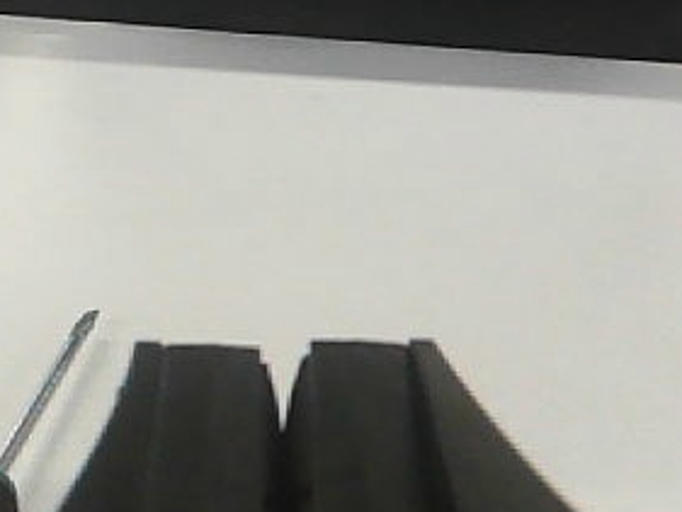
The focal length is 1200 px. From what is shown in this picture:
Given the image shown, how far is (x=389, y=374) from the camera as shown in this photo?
4.45 inches

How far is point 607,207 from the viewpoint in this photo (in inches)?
23.30

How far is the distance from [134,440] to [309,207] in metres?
0.47

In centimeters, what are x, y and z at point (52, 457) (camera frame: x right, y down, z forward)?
(-9.9, 6.8, 42.1)

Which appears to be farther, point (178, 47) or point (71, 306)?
point (178, 47)

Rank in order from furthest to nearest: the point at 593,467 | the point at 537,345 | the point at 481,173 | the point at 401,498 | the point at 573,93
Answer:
the point at 573,93, the point at 481,173, the point at 537,345, the point at 593,467, the point at 401,498

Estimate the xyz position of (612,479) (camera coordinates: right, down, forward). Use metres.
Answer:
(0.092, 0.075, 0.431)

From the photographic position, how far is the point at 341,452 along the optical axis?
0.10 metres

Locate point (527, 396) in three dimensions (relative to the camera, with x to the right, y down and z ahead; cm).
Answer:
(6.9, 5.2, 46.6)

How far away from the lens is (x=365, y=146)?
63.0 centimetres

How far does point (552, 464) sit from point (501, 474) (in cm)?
34.7

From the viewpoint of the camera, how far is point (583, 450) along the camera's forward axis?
0.44 metres

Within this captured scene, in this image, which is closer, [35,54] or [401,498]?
[401,498]

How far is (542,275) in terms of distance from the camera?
0.54 m

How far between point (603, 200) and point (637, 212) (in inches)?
0.68

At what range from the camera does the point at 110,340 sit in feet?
1.57

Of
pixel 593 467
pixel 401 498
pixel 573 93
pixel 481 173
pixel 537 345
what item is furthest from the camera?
pixel 573 93

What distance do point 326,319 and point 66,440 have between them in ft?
0.40

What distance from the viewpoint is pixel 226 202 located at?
0.57 metres

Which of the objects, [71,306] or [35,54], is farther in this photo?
[35,54]

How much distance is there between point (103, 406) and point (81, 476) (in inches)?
13.88

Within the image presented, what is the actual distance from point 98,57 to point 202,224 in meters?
0.20

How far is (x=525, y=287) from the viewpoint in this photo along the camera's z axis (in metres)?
0.53
